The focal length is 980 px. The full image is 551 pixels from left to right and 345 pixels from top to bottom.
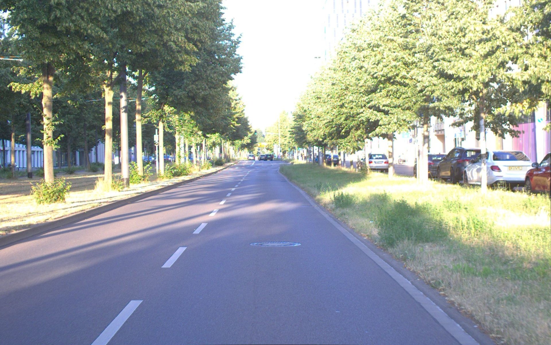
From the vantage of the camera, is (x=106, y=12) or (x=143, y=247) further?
(x=106, y=12)

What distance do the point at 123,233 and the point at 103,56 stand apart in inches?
423

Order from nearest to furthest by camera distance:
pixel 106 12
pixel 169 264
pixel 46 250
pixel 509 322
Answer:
pixel 509 322 < pixel 169 264 < pixel 46 250 < pixel 106 12

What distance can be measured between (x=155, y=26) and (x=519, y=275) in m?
19.6

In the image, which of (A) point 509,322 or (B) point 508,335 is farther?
(A) point 509,322

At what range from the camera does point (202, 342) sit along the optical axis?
8.04m

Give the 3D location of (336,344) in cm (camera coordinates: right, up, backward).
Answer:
(51, -142, -801)

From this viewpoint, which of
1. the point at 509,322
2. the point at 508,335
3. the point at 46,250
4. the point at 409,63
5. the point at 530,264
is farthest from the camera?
the point at 409,63

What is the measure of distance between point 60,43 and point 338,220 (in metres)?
8.34

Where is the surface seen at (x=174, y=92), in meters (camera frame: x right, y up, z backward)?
(-5.54, 4.20, -54.59)

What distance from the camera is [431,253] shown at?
1356 cm

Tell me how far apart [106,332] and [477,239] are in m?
7.65

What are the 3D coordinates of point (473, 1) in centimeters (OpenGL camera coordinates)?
(557, 463, -2748)

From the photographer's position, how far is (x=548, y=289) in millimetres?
9619

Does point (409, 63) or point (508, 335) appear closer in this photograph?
point (508, 335)

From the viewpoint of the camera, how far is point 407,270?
12.8m

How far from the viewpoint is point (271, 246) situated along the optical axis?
1666cm

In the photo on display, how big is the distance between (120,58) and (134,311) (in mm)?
25430

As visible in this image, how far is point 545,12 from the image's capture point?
18.2m

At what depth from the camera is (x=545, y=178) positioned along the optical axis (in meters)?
28.7

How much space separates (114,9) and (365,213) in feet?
27.1

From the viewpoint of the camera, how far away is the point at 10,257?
590 inches

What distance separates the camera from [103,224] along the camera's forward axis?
869 inches
